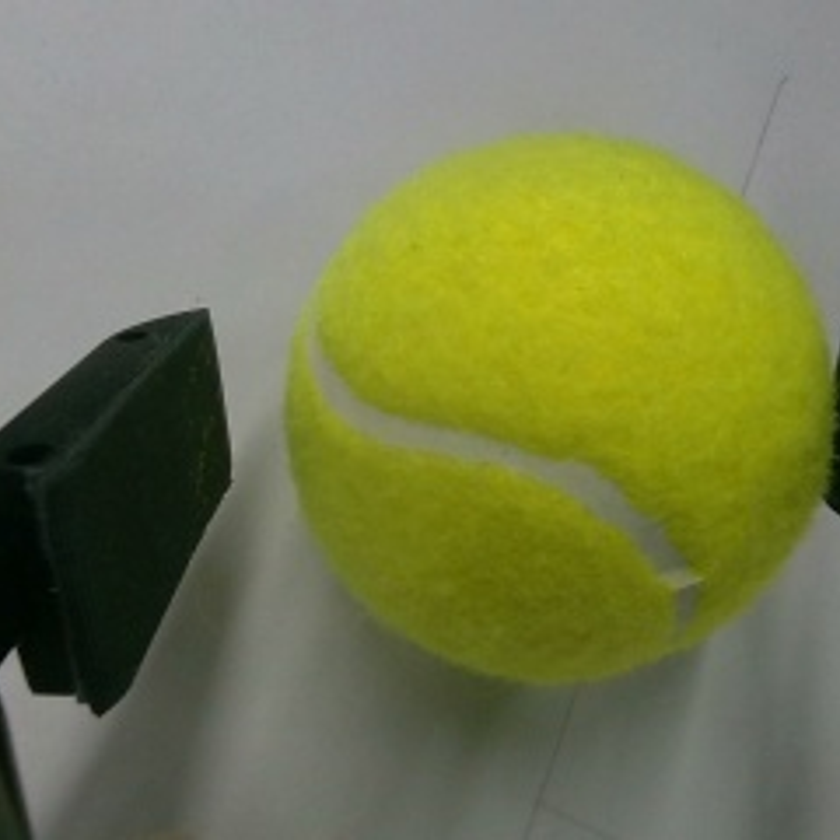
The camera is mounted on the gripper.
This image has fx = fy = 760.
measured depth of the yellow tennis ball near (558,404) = 7 cm
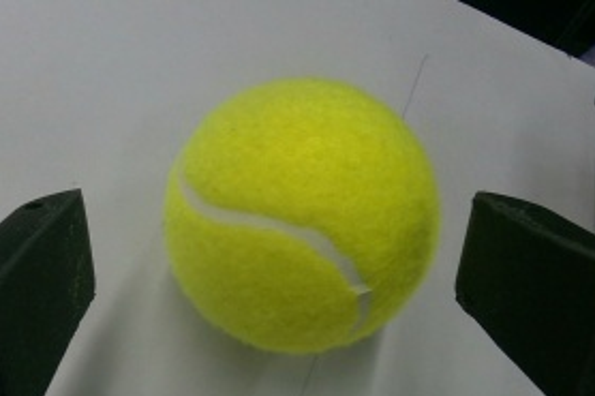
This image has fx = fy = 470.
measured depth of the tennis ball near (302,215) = 9 cm
